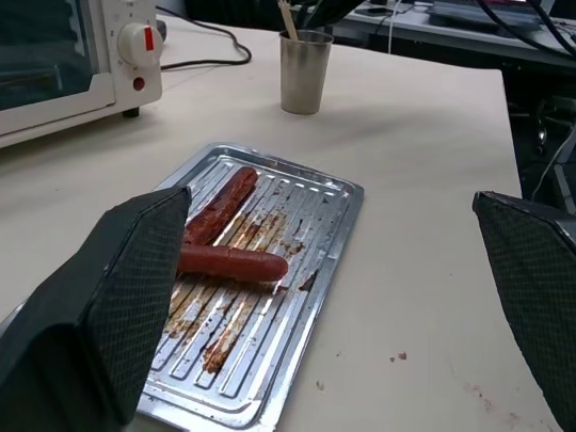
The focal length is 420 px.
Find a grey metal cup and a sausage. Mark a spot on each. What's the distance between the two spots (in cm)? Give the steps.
Grey metal cup: pixel (305, 58), depth: about 45.9 cm
Sausage: pixel (224, 261), depth: about 24.2 cm
Offset in the image plane: about 18.6 cm
Depth offset = 45.9 - 24.2 = 21.7 cm
Total distance = sqrt(offset in the image plane^2 + depth offset^2) = sqrt(18.6^2 + 21.7^2) = 28.6 cm
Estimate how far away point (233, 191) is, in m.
0.317
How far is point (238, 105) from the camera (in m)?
0.494
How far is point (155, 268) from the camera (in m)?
0.079
